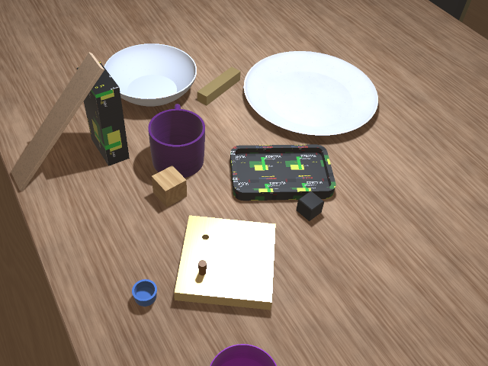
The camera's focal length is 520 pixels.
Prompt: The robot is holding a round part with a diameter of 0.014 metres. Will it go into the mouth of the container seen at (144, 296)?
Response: yes

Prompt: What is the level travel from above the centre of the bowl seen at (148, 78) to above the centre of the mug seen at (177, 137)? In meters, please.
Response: 0.182

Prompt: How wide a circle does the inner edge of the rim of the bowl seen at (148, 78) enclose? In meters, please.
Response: 0.159

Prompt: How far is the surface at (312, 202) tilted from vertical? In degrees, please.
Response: 90

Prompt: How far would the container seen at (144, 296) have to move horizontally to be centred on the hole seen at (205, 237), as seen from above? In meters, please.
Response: 0.112

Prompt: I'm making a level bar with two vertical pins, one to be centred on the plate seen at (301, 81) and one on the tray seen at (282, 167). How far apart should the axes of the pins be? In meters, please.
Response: 0.209

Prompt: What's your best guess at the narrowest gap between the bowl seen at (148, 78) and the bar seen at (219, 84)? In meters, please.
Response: 0.015

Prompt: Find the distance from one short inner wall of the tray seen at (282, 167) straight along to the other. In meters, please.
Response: 0.144

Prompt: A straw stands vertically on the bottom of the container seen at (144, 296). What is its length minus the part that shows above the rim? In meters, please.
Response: 0.013

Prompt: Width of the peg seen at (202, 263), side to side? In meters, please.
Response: 0.010

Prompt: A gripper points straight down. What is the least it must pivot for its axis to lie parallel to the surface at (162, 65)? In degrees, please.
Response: 47

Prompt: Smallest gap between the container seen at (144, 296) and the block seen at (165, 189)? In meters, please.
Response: 0.135

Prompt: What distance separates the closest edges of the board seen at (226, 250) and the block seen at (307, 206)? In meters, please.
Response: 0.052

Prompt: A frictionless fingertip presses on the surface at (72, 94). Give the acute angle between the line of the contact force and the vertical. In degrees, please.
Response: 48

